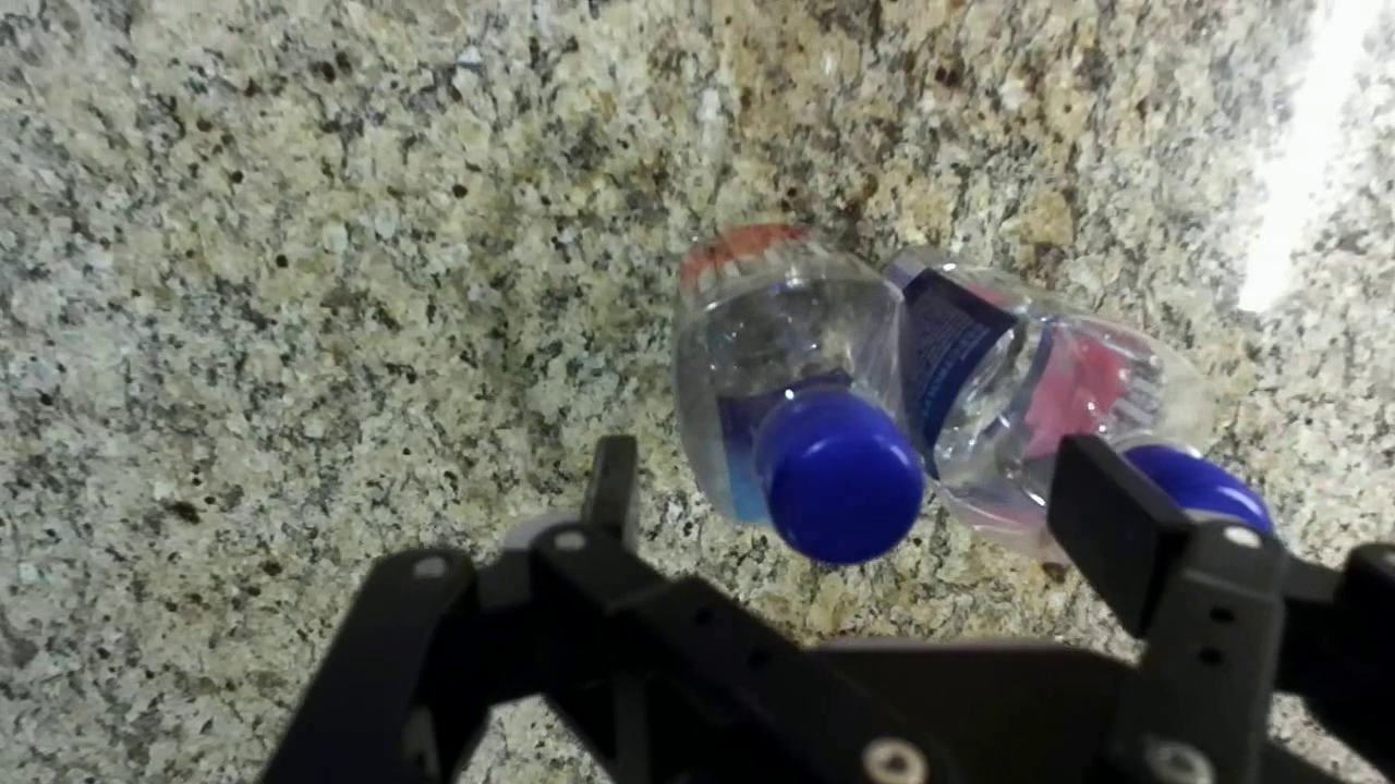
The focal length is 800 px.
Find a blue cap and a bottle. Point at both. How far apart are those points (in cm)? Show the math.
Blue cap: pixel (840, 472), depth ~ 16.3 cm
Bottle: pixel (1029, 374), depth ~ 20.0 cm
Difference in the image plane ~ 5.7 cm
Depth difference = 20.0 - 16.3 = 3.7 cm
Total distance = sqrt(difference in the image plane**2 + depth difference**2) = sqrt(5.7**2 + 3.7**2) = 6.8 cm
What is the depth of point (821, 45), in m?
0.291
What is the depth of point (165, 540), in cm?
34.3
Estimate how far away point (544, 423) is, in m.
0.333
